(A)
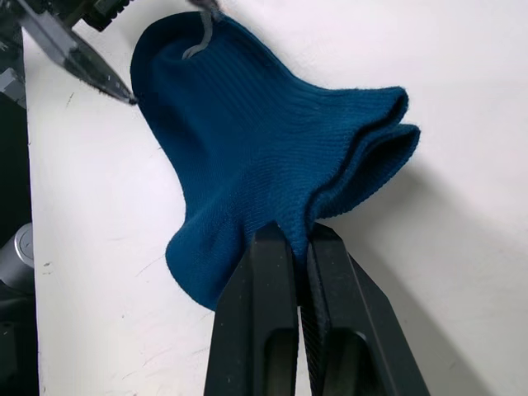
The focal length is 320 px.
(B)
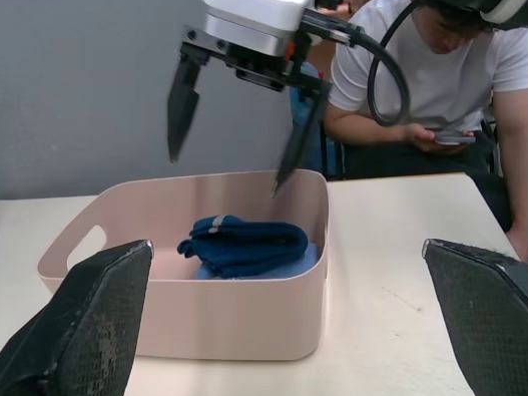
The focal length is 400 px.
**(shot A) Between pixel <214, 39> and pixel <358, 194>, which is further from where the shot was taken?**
Probably pixel <214, 39>.

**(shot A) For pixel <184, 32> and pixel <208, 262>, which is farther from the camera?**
Pixel <184, 32> sits farther back.

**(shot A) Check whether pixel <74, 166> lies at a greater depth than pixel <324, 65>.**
yes

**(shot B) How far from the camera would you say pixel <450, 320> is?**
Depth: 3.6 inches.

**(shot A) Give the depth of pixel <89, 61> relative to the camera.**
5.2 inches.

